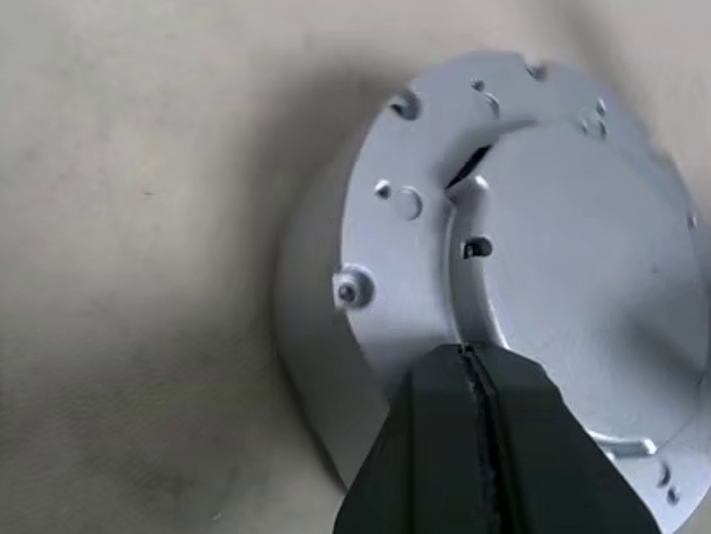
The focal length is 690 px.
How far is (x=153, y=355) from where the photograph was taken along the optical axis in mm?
118

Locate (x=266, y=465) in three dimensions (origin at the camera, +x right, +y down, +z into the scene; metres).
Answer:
(-0.016, 0.036, 0.124)

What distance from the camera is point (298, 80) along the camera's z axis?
0.506 feet

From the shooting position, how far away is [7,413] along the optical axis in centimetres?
10.2

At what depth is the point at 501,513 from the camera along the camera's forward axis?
0.06 m

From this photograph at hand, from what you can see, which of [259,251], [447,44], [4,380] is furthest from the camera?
[447,44]

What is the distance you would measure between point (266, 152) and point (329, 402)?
5.6 centimetres

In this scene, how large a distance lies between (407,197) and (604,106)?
0.07 metres

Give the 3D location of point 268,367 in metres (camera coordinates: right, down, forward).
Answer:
(-0.016, 0.019, 0.130)

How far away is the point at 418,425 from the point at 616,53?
22.0cm

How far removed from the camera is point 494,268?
0.12 meters

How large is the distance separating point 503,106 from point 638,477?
74 millimetres

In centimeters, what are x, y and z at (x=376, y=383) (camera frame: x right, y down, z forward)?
(0.3, 1.7, 10.1)

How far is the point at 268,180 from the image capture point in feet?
0.46

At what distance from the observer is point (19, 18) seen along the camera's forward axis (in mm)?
120

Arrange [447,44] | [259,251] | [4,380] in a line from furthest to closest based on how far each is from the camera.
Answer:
[447,44], [259,251], [4,380]

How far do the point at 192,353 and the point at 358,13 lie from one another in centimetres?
9.8

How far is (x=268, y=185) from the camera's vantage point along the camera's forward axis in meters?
0.14

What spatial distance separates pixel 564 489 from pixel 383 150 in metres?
0.07

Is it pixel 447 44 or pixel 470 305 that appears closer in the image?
pixel 470 305

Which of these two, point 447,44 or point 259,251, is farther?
point 447,44

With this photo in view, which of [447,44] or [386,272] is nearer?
[386,272]

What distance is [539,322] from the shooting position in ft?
0.38
